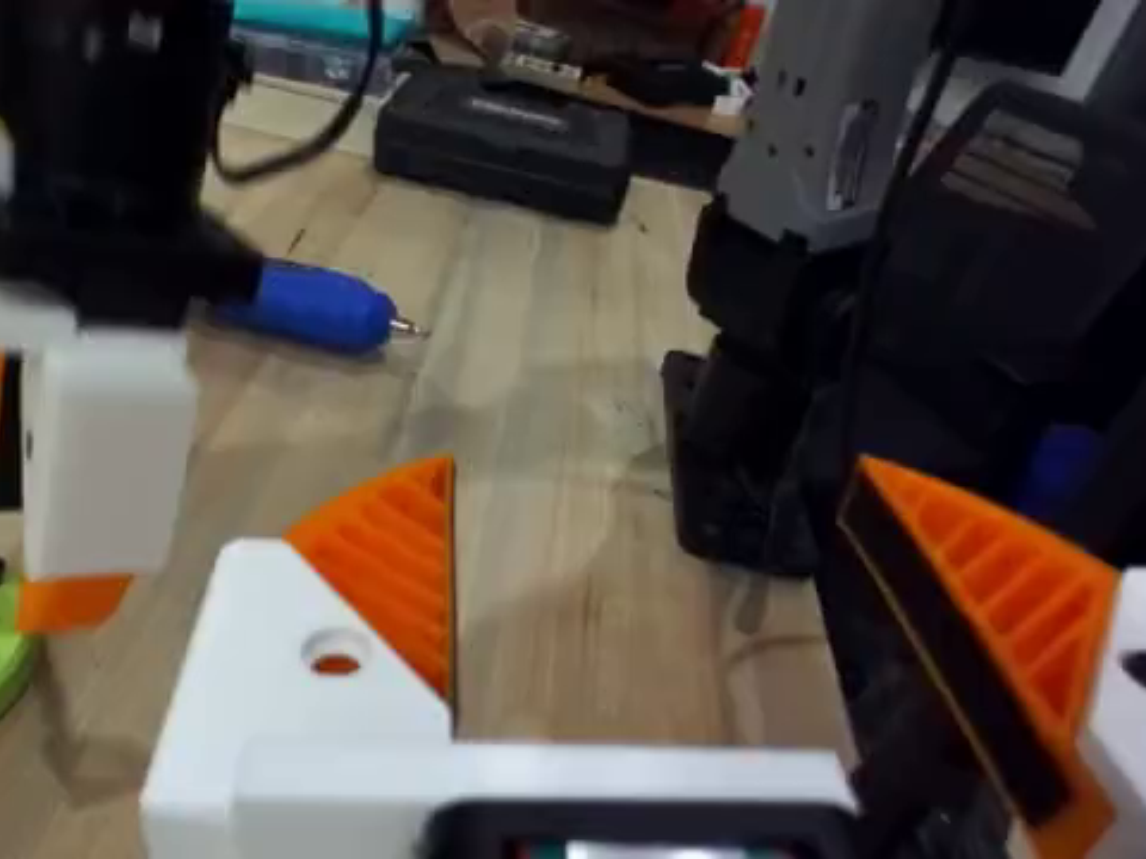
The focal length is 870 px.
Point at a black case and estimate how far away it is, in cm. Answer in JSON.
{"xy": [493, 139], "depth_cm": 77.4}
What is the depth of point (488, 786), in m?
0.085
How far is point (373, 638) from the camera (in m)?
0.110
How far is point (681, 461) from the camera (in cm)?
48.0
